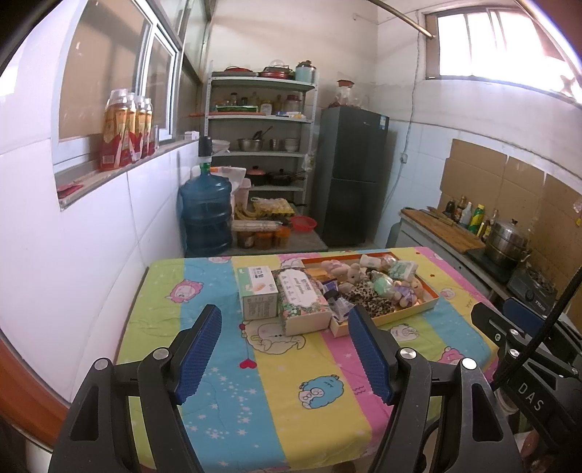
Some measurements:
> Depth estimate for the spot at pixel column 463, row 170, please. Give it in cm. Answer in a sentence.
The range from the camera to the spot at pixel column 463, row 170 is 127.9 cm.
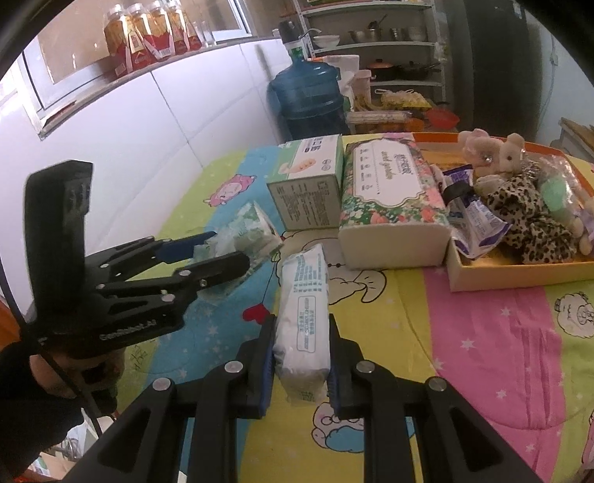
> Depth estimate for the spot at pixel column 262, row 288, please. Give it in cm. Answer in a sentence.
The range from the camera to the spot at pixel column 262, row 288 is 22.0 cm.
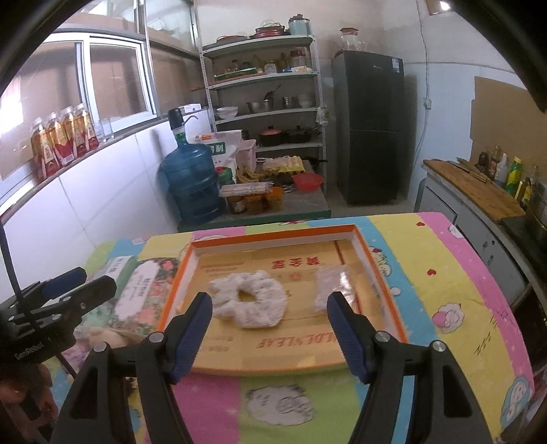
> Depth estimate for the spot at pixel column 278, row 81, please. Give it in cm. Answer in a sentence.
The range from the camera to the spot at pixel column 278, row 81 is 167.3 cm.
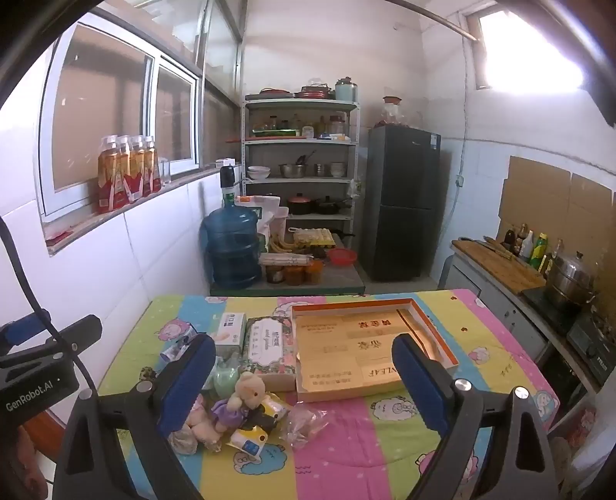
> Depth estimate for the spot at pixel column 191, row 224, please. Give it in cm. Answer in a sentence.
The range from the camera to the spot at pixel column 191, row 224 is 92.6 cm.
